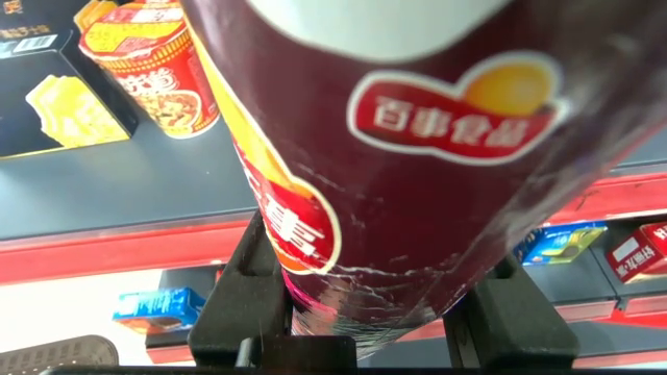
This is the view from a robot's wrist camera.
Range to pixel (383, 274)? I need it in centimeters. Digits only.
5.8
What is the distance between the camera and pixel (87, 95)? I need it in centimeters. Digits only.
32.6
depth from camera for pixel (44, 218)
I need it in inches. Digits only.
12.3
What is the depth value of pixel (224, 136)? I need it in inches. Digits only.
14.0
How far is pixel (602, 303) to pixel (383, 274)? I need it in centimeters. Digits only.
79.3
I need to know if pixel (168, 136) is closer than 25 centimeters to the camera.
nope
